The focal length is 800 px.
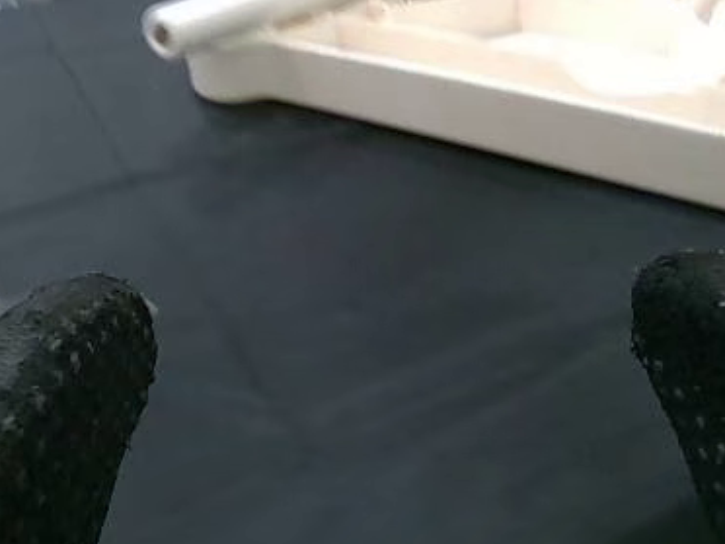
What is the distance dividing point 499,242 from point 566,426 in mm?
94

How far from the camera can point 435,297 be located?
276 millimetres

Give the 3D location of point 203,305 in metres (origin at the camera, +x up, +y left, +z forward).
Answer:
(-0.011, 0.054, 0.272)

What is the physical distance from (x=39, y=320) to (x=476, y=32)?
424 mm

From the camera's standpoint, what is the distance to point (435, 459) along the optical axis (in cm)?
21.9

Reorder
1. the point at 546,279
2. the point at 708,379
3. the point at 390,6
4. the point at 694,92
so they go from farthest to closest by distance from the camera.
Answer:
the point at 390,6
the point at 694,92
the point at 546,279
the point at 708,379

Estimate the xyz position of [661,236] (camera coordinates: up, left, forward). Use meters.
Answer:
(0.014, -0.115, 0.306)

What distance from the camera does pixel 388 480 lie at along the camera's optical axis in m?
0.212

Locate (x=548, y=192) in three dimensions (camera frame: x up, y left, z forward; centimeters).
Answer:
(3.4, -7.9, 33.5)

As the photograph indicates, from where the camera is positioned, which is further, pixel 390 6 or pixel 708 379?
pixel 390 6

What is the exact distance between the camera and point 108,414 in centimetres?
8.4

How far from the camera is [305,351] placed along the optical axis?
25.3 cm

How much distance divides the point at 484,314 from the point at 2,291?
0.169 m

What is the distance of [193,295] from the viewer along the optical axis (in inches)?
10.88

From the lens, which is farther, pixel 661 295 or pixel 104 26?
pixel 104 26

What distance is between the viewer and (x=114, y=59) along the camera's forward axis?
459 millimetres

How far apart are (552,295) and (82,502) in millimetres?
221

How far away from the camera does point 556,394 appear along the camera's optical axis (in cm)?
23.8

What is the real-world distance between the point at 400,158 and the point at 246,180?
2.79 inches

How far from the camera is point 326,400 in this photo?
0.775ft

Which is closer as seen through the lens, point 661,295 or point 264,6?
point 661,295

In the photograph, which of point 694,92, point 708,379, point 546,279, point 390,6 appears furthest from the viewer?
point 390,6

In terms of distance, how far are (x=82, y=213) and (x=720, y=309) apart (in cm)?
28.6
